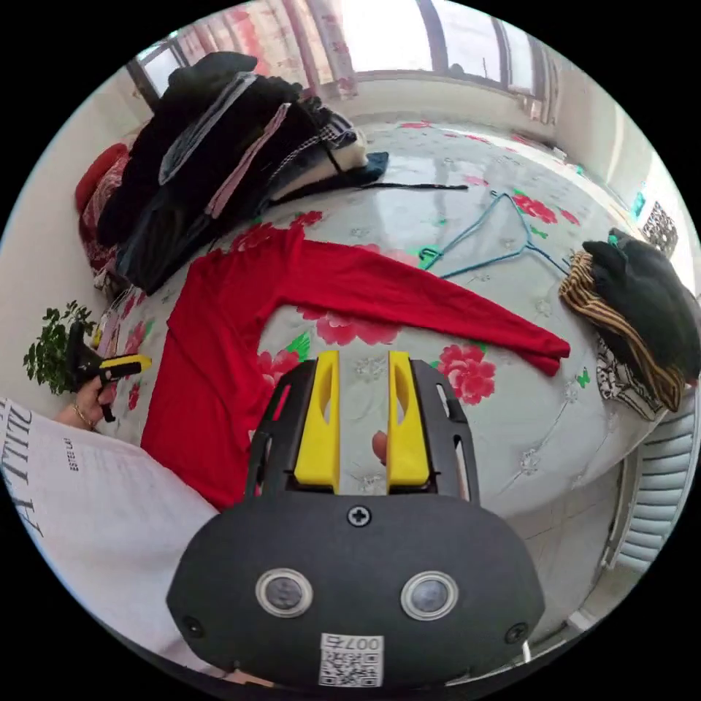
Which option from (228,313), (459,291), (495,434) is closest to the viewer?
(495,434)

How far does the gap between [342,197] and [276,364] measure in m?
0.441

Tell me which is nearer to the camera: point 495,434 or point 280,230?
point 495,434

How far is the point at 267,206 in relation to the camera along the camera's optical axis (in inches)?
18.91

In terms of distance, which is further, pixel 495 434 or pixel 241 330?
pixel 241 330

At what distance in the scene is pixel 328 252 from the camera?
0.346 m

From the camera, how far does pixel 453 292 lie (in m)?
0.259

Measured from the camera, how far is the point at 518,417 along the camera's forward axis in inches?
7.73

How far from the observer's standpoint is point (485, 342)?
0.237 m

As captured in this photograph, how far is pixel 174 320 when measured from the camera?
0.381m

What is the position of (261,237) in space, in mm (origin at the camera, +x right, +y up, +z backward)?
(-222, 297, -429)

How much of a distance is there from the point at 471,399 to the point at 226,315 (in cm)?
42.2

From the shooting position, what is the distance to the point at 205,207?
382 millimetres

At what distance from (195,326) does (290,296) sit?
0.766 feet

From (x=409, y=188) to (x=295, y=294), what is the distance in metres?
0.397

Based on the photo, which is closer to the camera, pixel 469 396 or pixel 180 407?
pixel 469 396

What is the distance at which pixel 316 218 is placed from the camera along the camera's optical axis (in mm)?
406

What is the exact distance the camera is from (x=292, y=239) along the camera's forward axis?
36.6 cm

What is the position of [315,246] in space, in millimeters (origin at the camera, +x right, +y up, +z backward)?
(-71, 216, -361)

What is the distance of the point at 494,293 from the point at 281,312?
1.116 feet

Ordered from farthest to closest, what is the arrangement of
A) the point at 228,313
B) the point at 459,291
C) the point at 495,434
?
the point at 228,313 → the point at 459,291 → the point at 495,434

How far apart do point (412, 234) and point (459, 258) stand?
101 mm

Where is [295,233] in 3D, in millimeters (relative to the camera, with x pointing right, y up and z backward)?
(-116, 257, -369)
